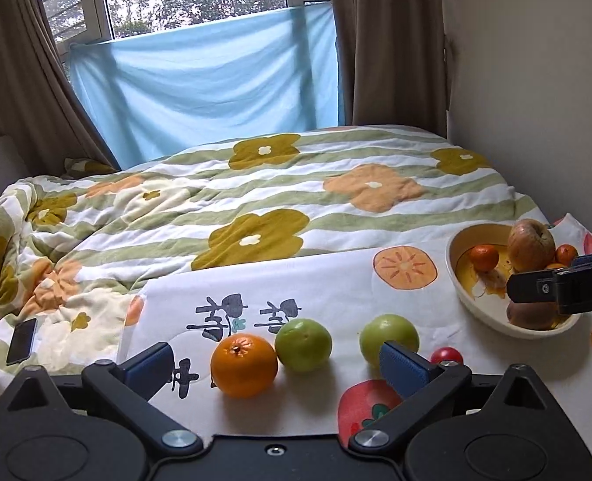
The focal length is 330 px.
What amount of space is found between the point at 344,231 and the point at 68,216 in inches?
35.54

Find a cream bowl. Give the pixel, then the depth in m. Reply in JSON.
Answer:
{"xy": [463, 293], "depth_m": 0.306}

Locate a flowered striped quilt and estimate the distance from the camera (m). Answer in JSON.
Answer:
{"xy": [264, 195], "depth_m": 0.935}

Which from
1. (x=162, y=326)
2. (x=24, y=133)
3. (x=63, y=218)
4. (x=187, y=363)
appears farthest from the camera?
(x=24, y=133)

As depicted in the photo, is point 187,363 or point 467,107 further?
point 467,107

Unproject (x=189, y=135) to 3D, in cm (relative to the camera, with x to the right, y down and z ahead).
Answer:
(-51.8, -52.8, 150.5)

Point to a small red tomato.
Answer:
(446, 356)

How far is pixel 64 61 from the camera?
1112 mm

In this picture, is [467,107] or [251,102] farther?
[251,102]

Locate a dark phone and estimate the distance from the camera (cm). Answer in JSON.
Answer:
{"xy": [22, 340], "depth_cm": 54.3}

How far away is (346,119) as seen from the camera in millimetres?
1524

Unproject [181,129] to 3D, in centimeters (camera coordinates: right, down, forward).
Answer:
(-55.2, -55.9, 147.9)

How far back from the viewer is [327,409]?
0.845 ft

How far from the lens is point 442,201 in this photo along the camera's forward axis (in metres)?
0.846

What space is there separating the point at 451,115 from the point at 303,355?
1504 millimetres

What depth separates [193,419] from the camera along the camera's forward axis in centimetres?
25.4

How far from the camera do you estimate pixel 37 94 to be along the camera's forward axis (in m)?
1.074

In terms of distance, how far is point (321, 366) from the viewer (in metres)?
0.293

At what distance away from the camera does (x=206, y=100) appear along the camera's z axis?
1.432 metres

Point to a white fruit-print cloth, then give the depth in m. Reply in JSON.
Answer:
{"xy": [325, 287], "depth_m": 0.380}

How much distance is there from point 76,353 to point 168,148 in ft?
4.040

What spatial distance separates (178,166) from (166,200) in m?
0.251
